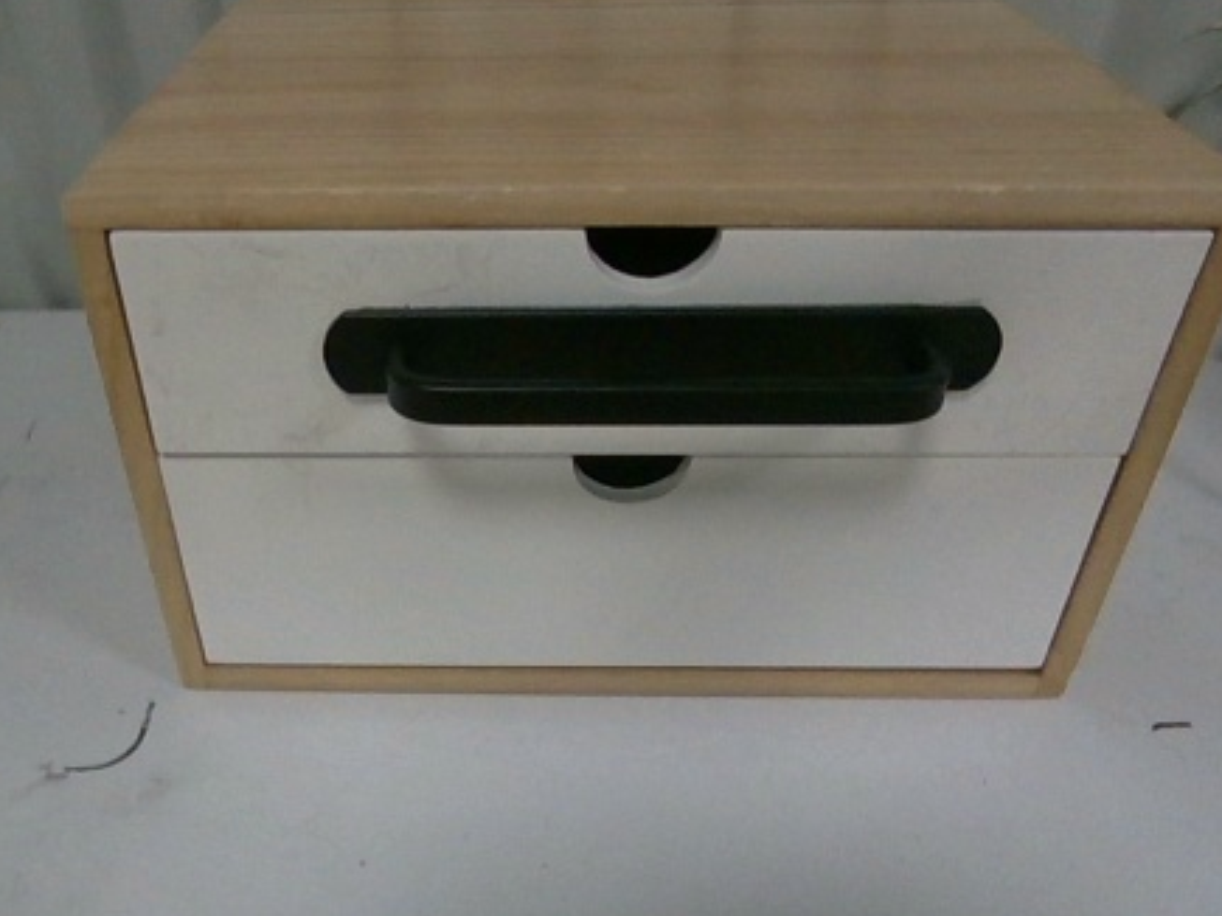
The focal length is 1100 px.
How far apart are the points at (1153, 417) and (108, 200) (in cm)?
33.5
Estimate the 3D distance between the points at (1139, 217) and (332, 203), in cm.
23.3
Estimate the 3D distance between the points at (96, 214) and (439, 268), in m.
0.102
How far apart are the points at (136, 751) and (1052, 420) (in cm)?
34.8
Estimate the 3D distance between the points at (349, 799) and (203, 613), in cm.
8.9
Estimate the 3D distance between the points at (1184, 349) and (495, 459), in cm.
21.4
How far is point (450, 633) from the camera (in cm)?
39.0
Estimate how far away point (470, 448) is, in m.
0.363
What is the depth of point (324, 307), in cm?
33.6
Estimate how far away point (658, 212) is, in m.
0.318
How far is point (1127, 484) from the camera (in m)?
0.364
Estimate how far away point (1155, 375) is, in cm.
34.5
